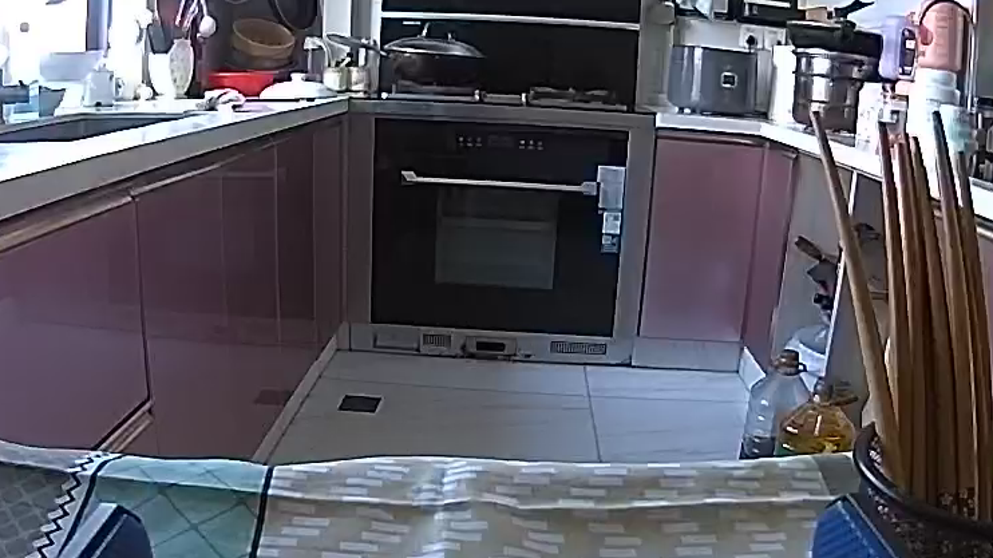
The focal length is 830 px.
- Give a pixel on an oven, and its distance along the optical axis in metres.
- (505,224), 2.4 m
